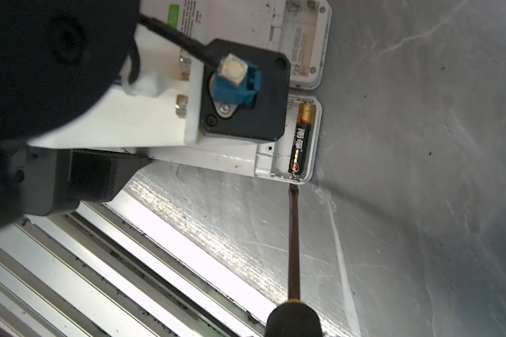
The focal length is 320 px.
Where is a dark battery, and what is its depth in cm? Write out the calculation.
Pixel: (308, 109)
Endpoints: (294, 177), (308, 103)
Size in pixels = sqrt((308 - 294)**2 + (177 - 103)**2) = 75 px
Physical size ~ 4.5 cm
Distance from the camera = focal length * physical size / size in pixels = 320 * 4.5 / 75 = 19.2 cm
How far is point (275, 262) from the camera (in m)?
0.216
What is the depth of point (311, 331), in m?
0.087
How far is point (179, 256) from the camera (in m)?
0.230
